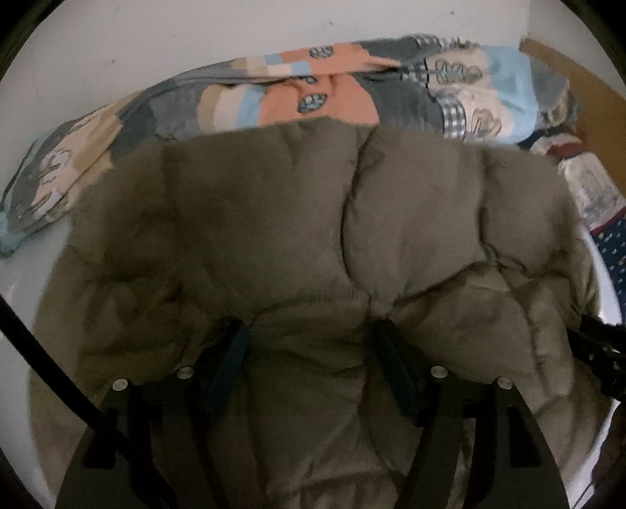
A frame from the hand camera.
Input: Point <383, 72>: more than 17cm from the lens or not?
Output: yep
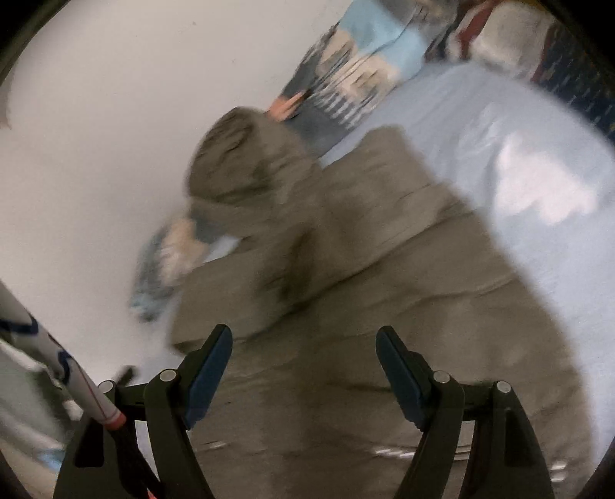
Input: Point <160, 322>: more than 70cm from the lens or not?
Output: yep
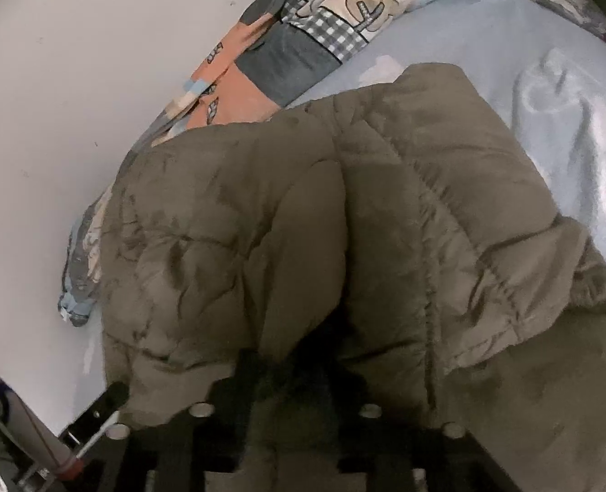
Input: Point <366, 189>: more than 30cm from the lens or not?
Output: nope
